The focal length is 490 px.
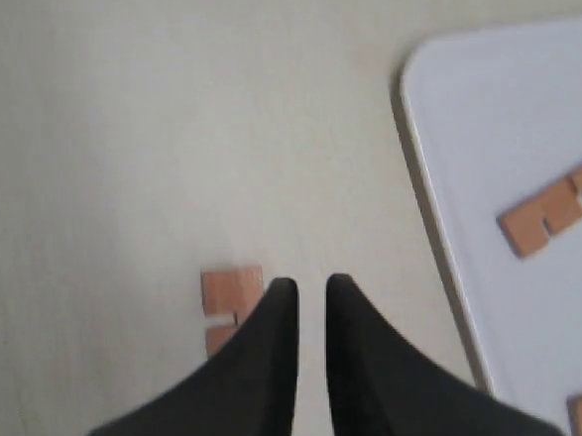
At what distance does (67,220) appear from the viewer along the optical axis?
7.88 inches

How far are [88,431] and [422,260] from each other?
0.549 ft

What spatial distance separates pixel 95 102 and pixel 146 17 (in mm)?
46

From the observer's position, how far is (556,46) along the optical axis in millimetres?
292

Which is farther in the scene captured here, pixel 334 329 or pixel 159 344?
pixel 159 344

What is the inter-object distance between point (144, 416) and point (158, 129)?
0.560 feet

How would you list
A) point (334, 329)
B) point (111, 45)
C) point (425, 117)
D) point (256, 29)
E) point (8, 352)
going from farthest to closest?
point (425, 117) → point (256, 29) → point (111, 45) → point (8, 352) → point (334, 329)

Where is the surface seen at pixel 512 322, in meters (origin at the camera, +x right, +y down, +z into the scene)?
(0.116, 0.055, 0.260)

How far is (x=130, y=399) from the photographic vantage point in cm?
20.2

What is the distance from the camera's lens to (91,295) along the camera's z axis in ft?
0.658

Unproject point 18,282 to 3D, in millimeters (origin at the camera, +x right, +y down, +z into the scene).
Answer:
(-106, 25, 193)

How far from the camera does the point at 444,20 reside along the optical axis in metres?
0.271

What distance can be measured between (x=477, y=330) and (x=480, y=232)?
5.0 centimetres

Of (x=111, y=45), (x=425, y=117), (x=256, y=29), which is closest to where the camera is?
(x=111, y=45)

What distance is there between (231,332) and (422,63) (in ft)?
0.556

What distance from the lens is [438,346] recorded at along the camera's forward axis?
0.247 m

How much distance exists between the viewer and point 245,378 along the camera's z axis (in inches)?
2.87

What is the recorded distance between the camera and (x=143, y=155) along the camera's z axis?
0.212 m

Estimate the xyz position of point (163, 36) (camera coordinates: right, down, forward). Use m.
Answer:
(-0.058, -0.082, 0.219)

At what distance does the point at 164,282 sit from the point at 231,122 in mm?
78

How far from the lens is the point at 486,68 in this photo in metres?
0.272

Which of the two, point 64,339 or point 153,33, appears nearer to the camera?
point 64,339

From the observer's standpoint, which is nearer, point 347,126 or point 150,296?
point 150,296
